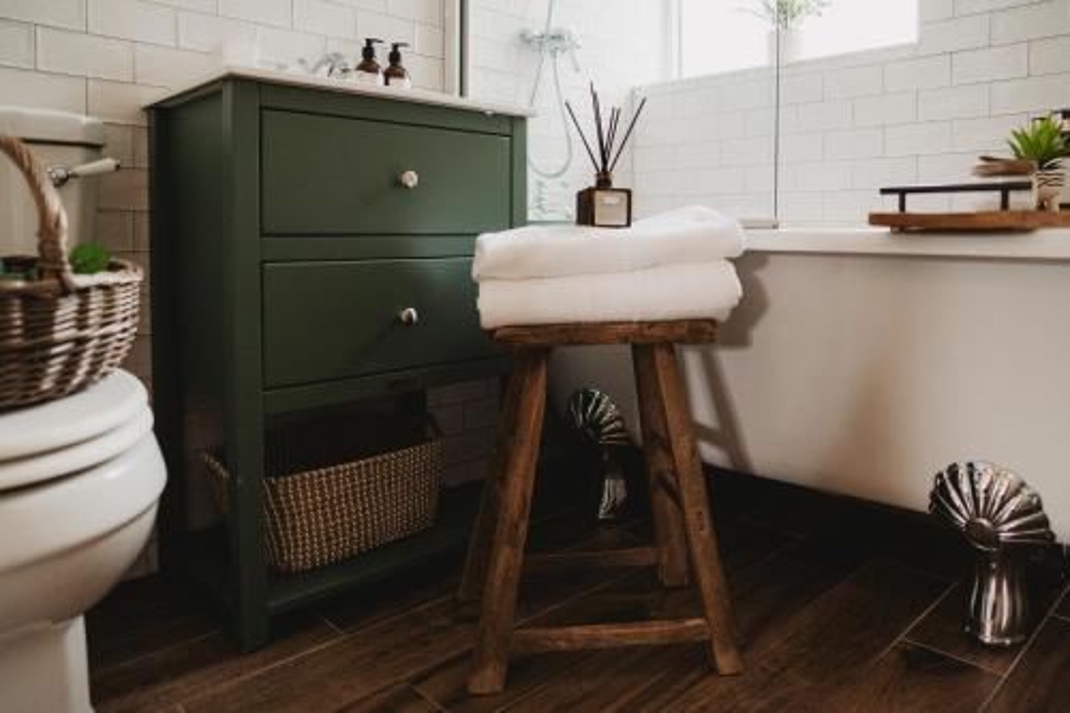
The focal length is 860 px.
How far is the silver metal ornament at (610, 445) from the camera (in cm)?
199.6
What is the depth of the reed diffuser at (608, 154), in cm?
141.0
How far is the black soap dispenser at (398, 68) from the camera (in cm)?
173.4
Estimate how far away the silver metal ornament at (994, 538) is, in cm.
142.6
